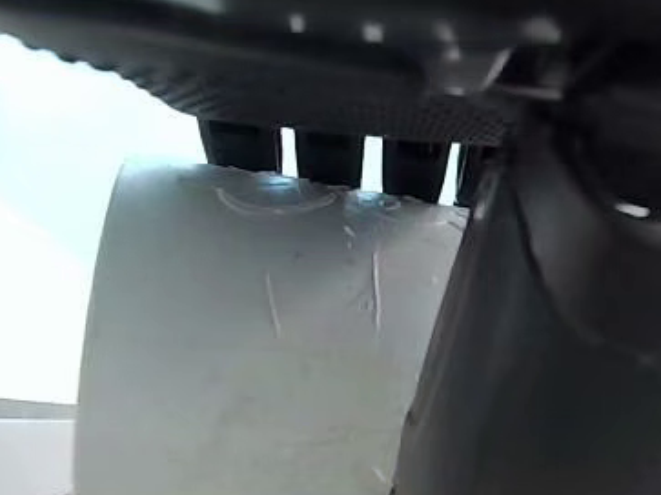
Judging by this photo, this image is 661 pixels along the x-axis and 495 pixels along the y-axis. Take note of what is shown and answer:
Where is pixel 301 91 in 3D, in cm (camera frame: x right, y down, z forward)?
(-0.3, -1.8, 6.5)

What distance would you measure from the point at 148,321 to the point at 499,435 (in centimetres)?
5.0

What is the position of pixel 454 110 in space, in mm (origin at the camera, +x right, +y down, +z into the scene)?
(14, -16, 63)

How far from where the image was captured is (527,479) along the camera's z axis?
6.1cm

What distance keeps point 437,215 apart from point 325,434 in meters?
0.04

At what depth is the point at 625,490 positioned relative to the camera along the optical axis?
58 millimetres

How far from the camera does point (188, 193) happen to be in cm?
9.1

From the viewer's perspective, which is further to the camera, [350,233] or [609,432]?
[350,233]

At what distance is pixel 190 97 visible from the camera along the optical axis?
0.07 m

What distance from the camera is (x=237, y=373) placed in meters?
0.08

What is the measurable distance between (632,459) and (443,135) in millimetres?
47

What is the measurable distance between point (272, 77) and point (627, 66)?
0.04 metres

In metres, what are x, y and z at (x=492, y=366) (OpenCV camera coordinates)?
(0.018, 0.013, 0.058)

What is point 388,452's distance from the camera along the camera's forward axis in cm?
8.0

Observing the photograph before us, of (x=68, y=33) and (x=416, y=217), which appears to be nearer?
(x=68, y=33)

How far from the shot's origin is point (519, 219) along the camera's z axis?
0.05 m

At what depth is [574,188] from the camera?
0.05m

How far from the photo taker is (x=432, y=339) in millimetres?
75

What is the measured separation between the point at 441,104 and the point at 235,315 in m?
0.04

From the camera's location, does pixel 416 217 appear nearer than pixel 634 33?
No
